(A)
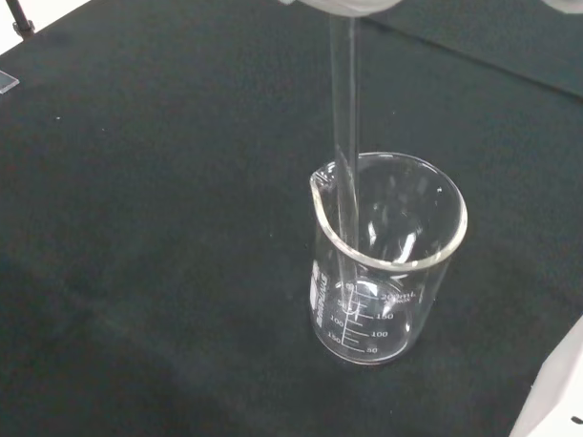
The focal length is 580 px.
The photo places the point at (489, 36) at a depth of 53.0 centimetres.
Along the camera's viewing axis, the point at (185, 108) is 46.1 centimetres out.
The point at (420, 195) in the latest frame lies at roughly 29.4 centimetres from the camera.
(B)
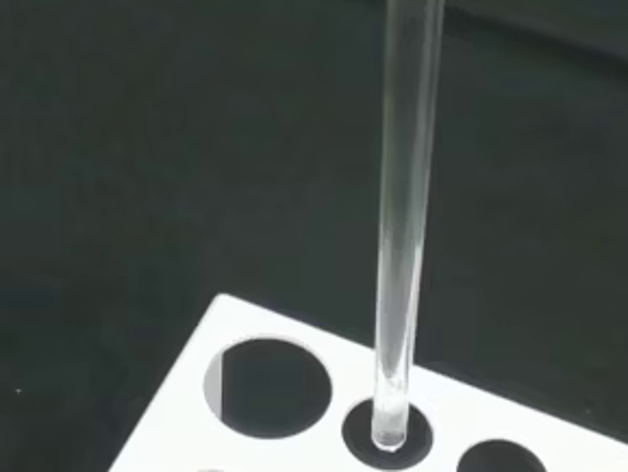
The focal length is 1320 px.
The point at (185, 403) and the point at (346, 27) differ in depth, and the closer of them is the point at (185, 403).
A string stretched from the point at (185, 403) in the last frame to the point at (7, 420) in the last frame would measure 12.4 centimetres.
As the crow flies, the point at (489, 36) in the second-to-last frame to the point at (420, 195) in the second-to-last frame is 30.3 centimetres.
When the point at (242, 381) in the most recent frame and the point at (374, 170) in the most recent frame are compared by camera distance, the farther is the point at (374, 170) in the most recent frame.
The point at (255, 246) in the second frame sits 46.9 centimetres from the camera.
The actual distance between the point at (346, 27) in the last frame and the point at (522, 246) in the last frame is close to 13.2 centimetres.
